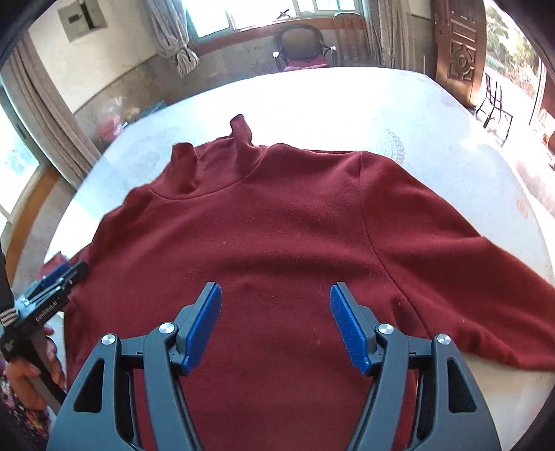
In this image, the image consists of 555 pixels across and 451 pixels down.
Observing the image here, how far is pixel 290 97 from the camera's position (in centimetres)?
34.2

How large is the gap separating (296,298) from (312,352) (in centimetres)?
4.2

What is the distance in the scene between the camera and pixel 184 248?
0.195 metres

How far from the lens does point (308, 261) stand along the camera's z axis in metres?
0.160

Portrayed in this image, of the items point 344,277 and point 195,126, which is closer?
point 344,277

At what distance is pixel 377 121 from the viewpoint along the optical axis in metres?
0.255

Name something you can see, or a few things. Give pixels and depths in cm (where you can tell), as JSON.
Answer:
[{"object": "wooden door", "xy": [458, 45]}, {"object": "dark red high-neck sweater", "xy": [284, 236], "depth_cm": 17.8}, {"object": "white table", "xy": [364, 104], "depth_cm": 28.5}, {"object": "chair", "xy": [302, 49]}]

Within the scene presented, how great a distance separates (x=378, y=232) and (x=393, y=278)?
4.0cm

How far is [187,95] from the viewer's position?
2.149 meters

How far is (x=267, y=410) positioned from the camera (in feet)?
0.359

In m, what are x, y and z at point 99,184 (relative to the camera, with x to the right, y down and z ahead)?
(-0.429, -0.125, 0.391)

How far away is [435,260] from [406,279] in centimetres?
3.2

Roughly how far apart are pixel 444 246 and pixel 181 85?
2.943 meters

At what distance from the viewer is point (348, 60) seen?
168.0cm

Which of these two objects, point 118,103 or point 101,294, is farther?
point 118,103

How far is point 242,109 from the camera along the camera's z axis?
0.358m

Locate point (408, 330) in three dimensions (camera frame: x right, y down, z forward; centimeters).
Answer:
(9.6, 6.7, 11.8)

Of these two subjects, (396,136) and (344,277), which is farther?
(396,136)
